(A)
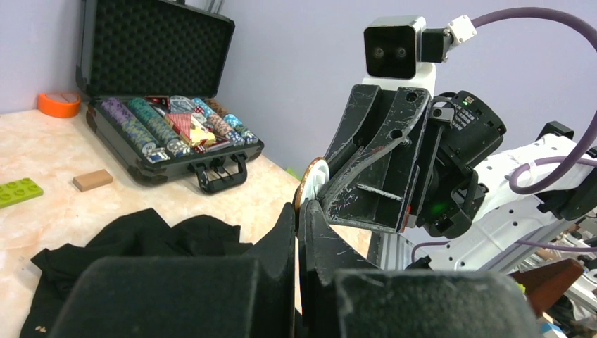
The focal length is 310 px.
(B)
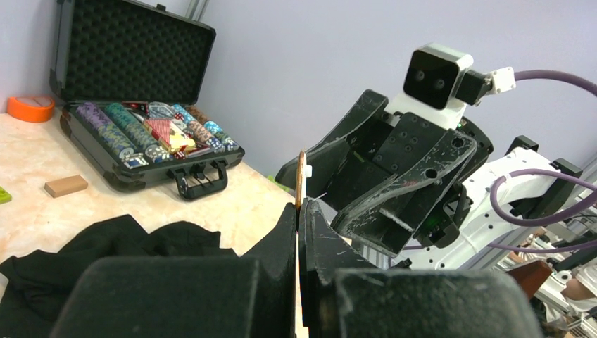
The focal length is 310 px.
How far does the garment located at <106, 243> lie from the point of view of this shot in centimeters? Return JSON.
{"value_cm": 38.4}

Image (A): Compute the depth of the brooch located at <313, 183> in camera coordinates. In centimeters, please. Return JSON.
{"value_cm": 16.1}

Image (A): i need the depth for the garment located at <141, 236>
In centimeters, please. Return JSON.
{"value_cm": 40.6}

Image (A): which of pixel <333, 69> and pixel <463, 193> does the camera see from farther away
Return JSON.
{"value": "pixel <333, 69>"}

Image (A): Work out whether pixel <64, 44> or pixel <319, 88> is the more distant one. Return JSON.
{"value": "pixel <319, 88>"}

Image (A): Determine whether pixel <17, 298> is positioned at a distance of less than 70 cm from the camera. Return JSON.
{"value": true}

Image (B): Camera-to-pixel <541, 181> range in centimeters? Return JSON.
{"value_cm": 41.9}

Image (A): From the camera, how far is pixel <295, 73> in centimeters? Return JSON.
{"value_cm": 78.9}

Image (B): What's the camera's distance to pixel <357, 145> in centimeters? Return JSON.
{"value_cm": 25.1}

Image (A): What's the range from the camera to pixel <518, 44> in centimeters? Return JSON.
{"value_cm": 62.1}

